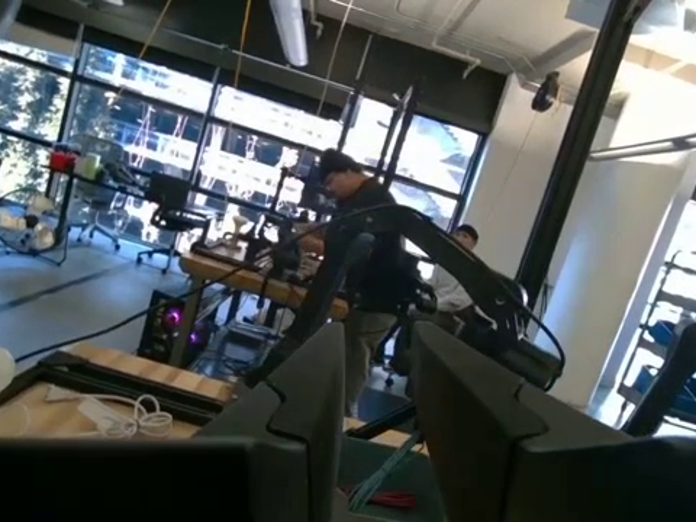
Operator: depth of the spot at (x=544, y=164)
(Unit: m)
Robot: 4.6 m
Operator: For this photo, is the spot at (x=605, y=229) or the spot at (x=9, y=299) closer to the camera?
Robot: the spot at (x=9, y=299)
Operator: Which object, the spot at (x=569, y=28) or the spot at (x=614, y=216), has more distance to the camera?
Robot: the spot at (x=614, y=216)
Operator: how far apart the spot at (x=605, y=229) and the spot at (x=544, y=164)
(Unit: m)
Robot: 0.8 m
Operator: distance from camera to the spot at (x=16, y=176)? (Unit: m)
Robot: 4.5 m
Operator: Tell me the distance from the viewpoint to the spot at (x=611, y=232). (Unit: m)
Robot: 4.3 m
